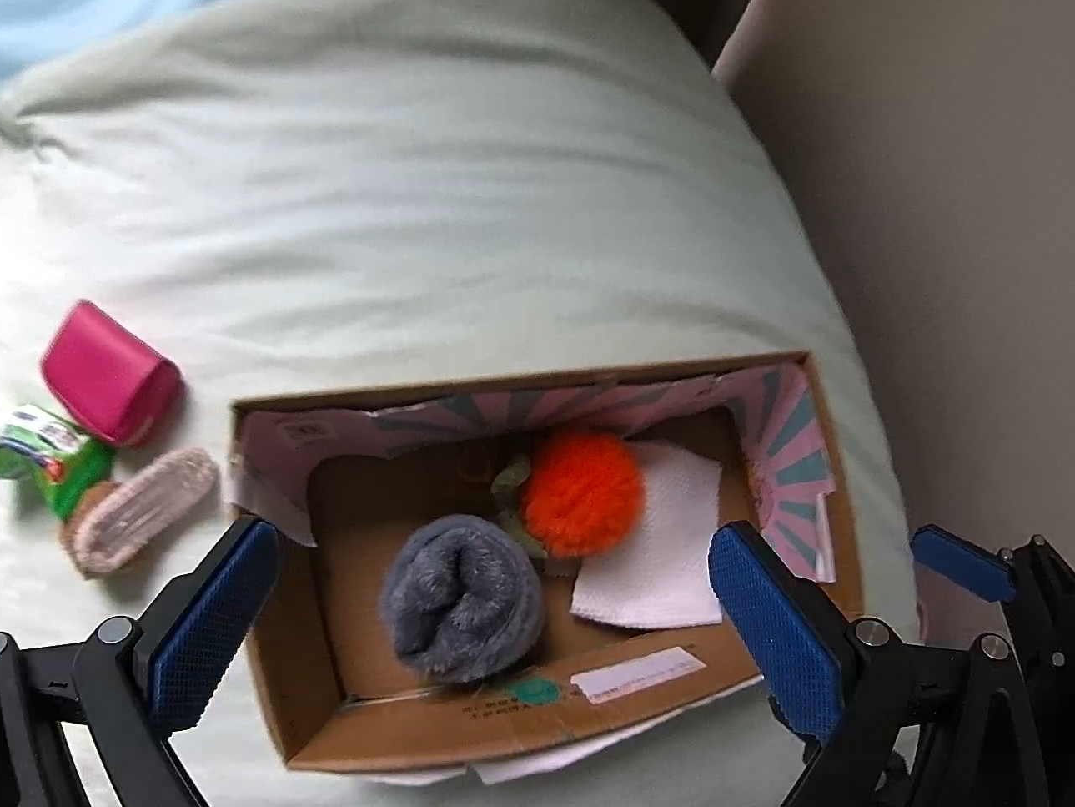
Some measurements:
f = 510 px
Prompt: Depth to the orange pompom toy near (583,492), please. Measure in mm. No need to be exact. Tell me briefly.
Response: Somewhere near 243 mm.

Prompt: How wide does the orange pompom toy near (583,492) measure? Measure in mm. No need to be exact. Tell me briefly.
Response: Something like 64 mm.

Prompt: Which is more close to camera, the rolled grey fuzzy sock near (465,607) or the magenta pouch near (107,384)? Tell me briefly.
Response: Closer: the rolled grey fuzzy sock

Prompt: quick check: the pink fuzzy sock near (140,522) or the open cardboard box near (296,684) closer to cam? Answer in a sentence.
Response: The open cardboard box is nearer the lens.

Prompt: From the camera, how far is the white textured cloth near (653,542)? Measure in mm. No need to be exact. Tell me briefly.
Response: Maybe 276 mm.

